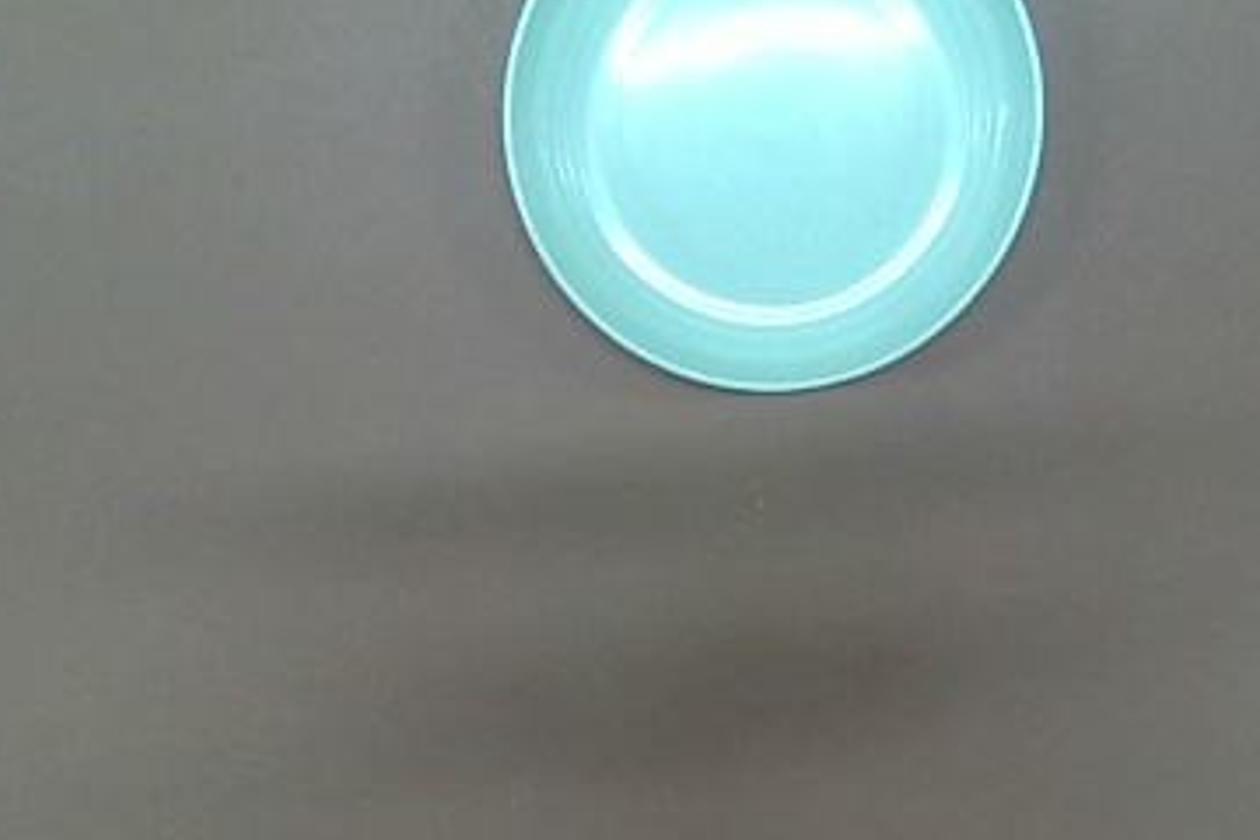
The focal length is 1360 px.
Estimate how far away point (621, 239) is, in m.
0.520
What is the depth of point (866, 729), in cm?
57.3
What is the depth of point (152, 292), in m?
0.536
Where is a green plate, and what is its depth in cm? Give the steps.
Pixel: (771, 113)
Edges: (502, 113), (1044, 113)
Span in pixels = 1044 - 502 = 542 px
Physical span ~ 19.8 cm
Depth = focal length * physical span / span in pixels = 1360 * 19.8 / 542 = 49.7 cm
